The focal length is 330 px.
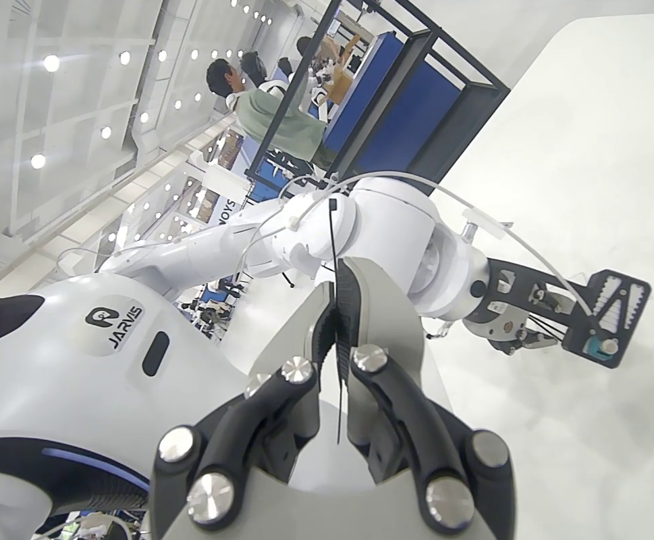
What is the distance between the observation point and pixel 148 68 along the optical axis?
16.004ft

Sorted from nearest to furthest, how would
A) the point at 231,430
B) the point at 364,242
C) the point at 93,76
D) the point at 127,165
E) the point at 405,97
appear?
the point at 231,430 → the point at 364,242 → the point at 405,97 → the point at 93,76 → the point at 127,165

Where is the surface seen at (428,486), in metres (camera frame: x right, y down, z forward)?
(0.020, 0.041, 0.059)

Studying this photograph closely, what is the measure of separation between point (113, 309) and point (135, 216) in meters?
5.857

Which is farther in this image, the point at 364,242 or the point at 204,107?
the point at 204,107

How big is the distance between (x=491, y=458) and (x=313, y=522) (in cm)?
3.9

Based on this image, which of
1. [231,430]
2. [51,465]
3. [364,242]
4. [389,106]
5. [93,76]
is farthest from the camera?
[93,76]

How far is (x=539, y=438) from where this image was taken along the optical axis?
33.9cm

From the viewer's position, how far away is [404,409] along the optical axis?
0.240ft

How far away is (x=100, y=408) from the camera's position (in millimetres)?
337

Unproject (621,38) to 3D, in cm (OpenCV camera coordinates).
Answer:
(45.5, -35.8, 46.6)

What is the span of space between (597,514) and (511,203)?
1.425 feet

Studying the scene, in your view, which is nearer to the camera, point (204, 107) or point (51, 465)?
point (51, 465)

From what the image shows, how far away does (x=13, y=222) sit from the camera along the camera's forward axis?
3.786 meters

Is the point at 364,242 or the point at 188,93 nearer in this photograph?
the point at 364,242

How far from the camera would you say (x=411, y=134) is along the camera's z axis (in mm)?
1662

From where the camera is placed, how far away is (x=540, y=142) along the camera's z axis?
0.532 meters

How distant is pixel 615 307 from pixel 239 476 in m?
0.275

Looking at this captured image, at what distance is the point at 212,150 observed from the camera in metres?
5.731

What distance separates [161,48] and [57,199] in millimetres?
2713

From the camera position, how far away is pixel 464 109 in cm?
143.9

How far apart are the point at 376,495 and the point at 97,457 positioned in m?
0.402

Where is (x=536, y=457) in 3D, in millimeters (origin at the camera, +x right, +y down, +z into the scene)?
(230, 202, 332)
